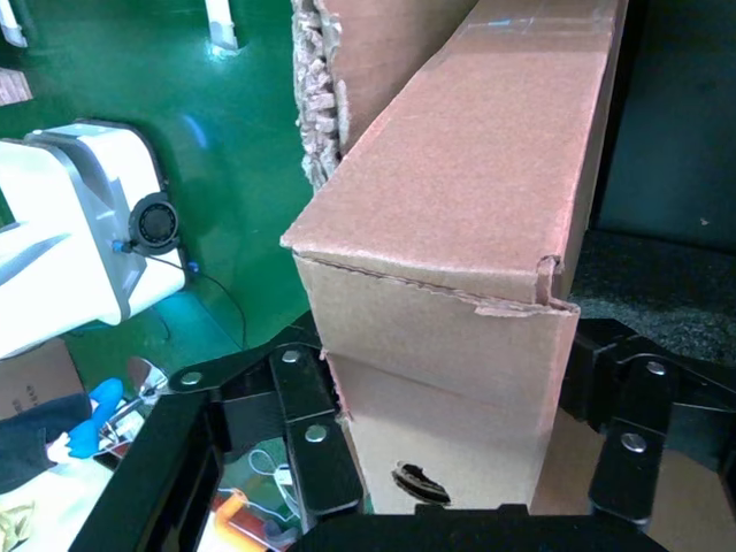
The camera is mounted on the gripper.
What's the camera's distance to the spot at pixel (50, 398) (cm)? 287.6 cm.
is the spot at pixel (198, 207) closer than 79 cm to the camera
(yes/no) No.
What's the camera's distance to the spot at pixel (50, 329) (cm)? 160.5 cm.
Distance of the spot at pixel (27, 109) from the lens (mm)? 2059 mm.
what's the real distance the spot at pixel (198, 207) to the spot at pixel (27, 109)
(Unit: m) 0.881 m.
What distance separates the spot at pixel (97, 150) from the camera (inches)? 60.9 in.
